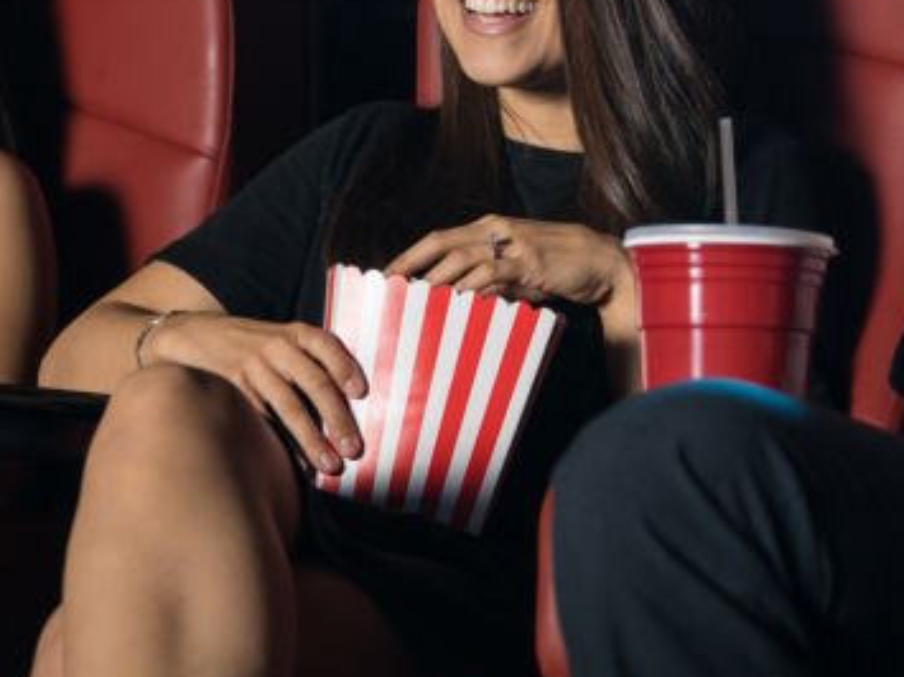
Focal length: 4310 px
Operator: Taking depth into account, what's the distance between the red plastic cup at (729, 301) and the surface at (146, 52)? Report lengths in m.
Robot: I'd say 0.968 m.
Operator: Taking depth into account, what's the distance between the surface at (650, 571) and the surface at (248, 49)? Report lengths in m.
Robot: I'd say 1.036 m.
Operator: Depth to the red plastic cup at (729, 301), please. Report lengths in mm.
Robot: The camera is 2399 mm from the red plastic cup at (729, 301).
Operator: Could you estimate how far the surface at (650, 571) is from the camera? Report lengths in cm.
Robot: About 228.0 cm.
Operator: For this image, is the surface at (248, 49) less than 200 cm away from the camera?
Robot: Nope.
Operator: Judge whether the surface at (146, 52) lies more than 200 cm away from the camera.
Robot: Yep.
